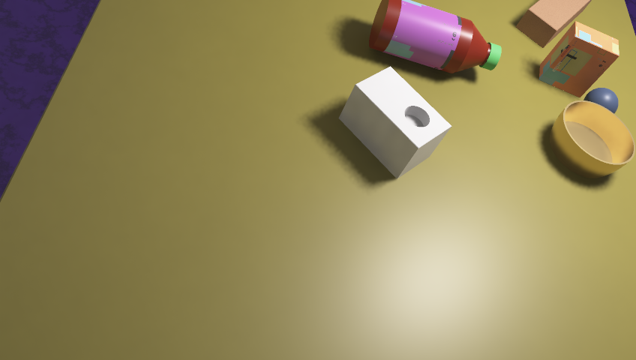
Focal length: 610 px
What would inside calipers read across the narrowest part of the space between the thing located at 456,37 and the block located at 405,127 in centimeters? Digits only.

6.1

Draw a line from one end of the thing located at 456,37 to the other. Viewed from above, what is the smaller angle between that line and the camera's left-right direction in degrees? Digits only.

7

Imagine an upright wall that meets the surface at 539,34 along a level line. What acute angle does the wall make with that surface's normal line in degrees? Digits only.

90

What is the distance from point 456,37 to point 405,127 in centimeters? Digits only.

16.1

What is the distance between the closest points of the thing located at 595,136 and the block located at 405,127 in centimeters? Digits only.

16.0

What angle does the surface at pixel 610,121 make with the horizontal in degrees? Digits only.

86

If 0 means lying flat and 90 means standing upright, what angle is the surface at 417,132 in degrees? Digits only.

0

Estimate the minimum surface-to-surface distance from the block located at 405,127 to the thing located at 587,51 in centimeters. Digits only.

23.2

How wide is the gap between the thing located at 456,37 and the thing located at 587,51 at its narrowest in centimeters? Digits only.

8.2

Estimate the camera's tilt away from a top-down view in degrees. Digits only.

38

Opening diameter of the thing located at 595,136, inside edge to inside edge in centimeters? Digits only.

8.8

